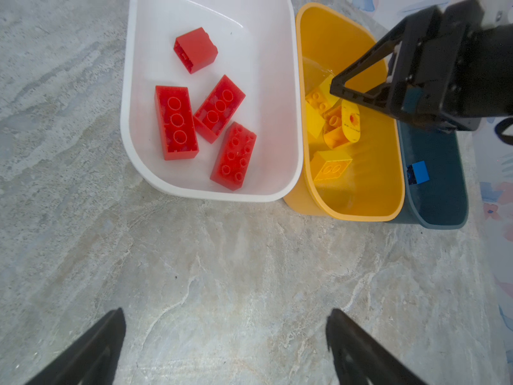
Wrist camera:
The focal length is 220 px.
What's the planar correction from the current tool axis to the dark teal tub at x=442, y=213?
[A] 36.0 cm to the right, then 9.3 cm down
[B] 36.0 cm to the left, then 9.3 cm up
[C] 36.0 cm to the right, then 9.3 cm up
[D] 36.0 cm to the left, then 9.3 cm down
[A] 36.0 cm to the right, then 9.3 cm down
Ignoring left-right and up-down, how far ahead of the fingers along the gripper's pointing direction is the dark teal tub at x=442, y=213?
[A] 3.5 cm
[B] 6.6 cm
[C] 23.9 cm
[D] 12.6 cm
[C] 23.9 cm
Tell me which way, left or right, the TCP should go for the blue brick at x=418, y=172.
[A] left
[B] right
[B] right
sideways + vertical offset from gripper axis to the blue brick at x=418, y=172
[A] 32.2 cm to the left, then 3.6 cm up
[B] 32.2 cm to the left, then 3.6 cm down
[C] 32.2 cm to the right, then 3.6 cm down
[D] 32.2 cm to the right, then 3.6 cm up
[C] 32.2 cm to the right, then 3.6 cm down
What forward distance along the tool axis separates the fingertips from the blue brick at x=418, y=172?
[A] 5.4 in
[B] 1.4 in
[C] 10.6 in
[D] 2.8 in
[C] 10.6 in
